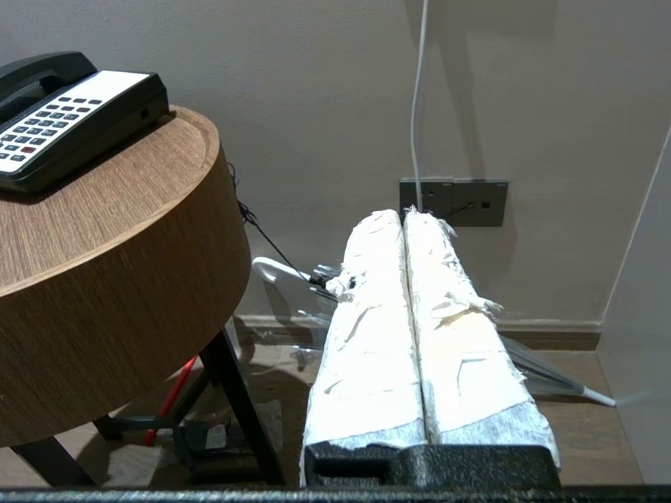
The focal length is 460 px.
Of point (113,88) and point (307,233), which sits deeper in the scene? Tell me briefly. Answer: It's point (307,233).
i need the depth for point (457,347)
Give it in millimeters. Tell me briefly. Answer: About 78 mm.
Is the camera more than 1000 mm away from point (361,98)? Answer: No.
